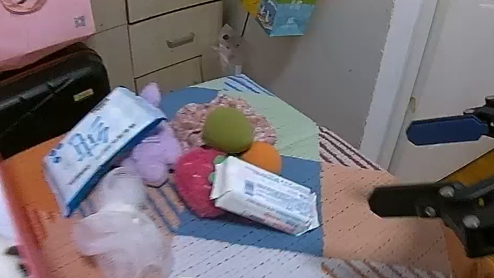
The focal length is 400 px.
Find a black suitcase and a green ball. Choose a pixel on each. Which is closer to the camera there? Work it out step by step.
Black suitcase: at (36, 102), depth ≈ 72.5 cm
Green ball: at (227, 131), depth ≈ 34.0 cm
Depths: 34.0 < 72.5
Closer to the camera: green ball
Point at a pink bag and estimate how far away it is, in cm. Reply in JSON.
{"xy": [25, 5], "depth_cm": 65.7}
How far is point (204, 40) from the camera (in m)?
1.244
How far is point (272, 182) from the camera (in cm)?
32.7
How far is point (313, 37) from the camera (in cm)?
96.3
